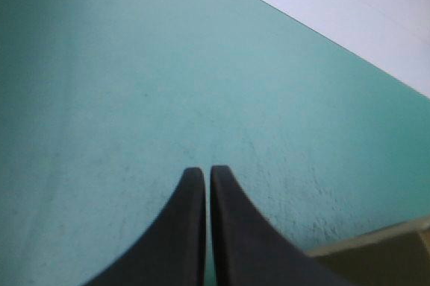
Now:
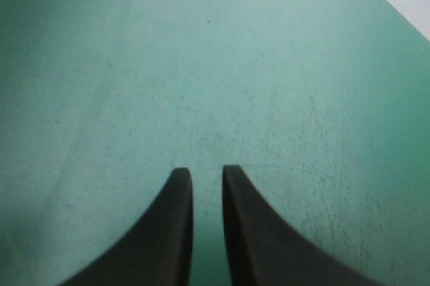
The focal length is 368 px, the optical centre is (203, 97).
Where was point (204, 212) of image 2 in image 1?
hidden
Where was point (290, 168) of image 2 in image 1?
hidden
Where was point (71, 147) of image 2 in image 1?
[28, 233]
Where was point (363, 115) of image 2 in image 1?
[304, 149]
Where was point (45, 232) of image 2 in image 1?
out of view
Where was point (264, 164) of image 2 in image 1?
hidden
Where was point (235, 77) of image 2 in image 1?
[175, 140]
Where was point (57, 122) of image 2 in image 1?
[14, 214]
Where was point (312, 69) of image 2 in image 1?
[250, 117]
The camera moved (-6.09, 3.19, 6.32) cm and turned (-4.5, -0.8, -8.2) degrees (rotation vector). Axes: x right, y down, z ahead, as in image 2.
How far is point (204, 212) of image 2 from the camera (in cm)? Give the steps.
In image 1: hidden, so can't triangulate
Estimated depth: about 28.9 cm
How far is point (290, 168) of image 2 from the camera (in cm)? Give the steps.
In image 1: hidden, so can't triangulate
Estimated depth: about 36.3 cm
